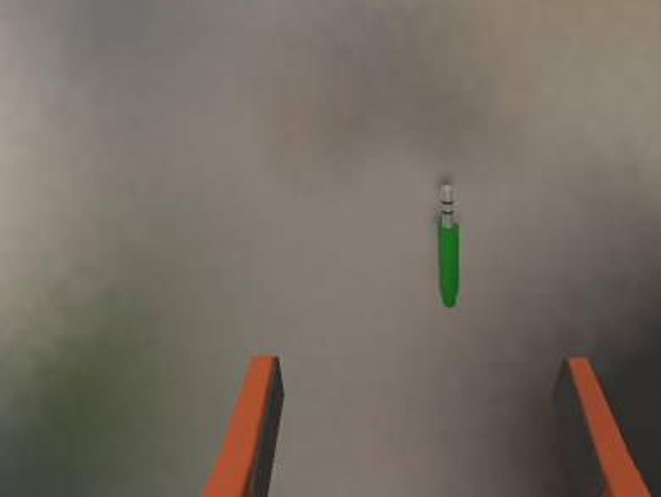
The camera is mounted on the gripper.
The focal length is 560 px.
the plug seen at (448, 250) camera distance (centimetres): 17.3
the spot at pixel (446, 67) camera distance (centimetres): 14.9
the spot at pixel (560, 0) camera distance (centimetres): 13.5
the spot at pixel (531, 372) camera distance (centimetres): 21.0
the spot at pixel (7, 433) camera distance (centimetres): 25.8
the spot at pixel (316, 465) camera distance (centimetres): 25.1
